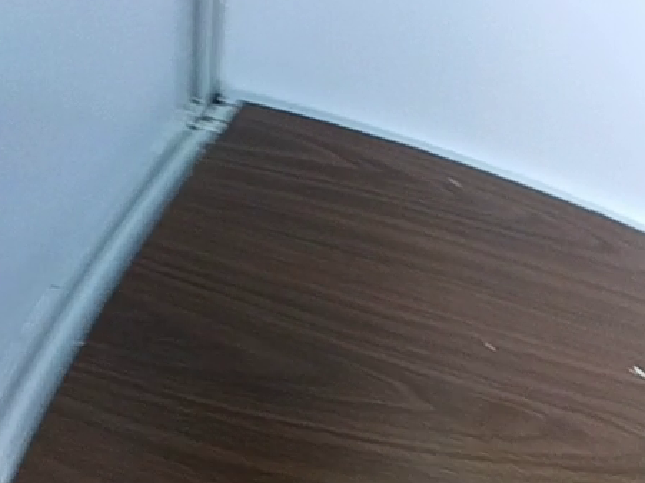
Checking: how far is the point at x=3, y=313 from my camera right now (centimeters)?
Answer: That's 22.5 centimeters.
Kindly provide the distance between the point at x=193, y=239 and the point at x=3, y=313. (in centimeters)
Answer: Best guess: 12.8 centimeters.
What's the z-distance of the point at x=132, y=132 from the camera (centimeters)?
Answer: I'd say 35.3 centimeters.
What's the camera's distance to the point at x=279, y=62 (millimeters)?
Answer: The point at x=279, y=62 sits about 429 millimeters away.
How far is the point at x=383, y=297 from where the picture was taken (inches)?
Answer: Depth: 11.7 inches.
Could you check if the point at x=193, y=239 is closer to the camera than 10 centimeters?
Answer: No.
